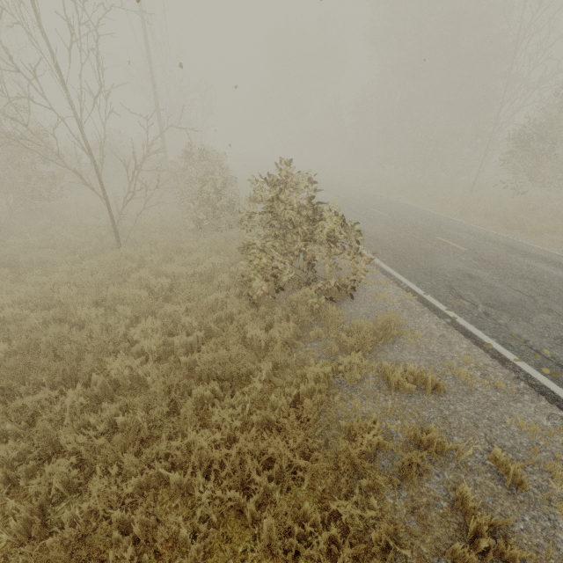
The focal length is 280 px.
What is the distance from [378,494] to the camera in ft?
11.4

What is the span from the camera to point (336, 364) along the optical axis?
507 cm

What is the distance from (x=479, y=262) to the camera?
923cm

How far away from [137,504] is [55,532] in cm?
83

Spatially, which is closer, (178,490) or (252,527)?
(252,527)

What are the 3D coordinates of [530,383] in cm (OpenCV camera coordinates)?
(435, 178, 493)

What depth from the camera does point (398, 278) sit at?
328 inches

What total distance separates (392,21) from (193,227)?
1162 inches

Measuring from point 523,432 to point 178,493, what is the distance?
4.93 m

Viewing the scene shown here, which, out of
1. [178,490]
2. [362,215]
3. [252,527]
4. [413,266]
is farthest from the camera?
[362,215]

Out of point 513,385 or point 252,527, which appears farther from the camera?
point 513,385

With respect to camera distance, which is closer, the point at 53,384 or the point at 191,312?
the point at 53,384

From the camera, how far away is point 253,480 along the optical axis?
3520 millimetres

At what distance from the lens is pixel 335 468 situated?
12.4 ft

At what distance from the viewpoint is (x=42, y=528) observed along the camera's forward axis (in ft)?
10.2

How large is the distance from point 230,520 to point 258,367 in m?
2.27

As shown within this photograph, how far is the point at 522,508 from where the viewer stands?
331 centimetres

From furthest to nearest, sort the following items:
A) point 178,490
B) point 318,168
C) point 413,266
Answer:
point 318,168
point 413,266
point 178,490

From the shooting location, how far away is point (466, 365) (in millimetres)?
5379

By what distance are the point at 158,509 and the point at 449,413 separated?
4.28 meters
